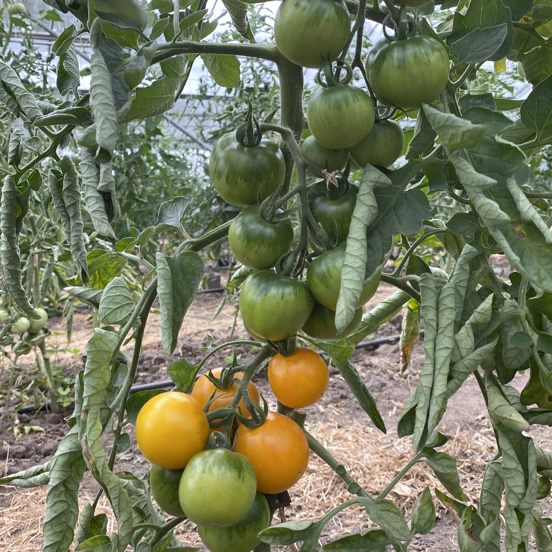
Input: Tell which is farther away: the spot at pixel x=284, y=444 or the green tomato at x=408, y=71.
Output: The spot at pixel x=284, y=444
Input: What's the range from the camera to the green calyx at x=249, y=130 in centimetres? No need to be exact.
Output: 63 cm
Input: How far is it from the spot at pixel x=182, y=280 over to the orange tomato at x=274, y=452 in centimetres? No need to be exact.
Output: 18 cm
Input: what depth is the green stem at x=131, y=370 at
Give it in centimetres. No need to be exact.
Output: 68 cm
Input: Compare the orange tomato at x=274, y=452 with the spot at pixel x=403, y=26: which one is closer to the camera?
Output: The spot at pixel x=403, y=26
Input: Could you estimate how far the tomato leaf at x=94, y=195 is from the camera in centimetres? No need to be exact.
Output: 61 cm
